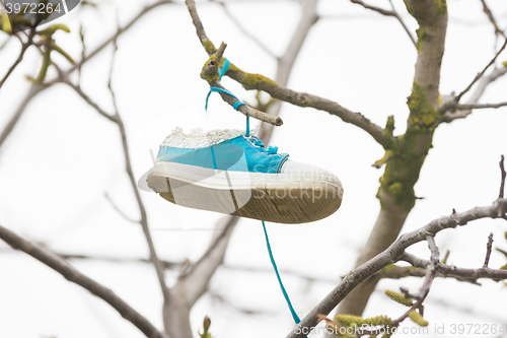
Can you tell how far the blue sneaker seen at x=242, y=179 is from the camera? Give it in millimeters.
It's about 786 millimeters away.
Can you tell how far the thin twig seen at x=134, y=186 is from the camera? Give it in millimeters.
It's about 1112 millimeters away.
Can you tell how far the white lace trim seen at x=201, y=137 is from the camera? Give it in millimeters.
It's about 833 millimeters away.
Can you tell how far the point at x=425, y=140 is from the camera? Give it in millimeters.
It's about 983 millimeters away.
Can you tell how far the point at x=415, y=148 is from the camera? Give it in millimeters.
It's about 984 millimeters away.
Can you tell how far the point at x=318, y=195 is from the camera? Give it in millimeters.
It's about 765 millimeters away.
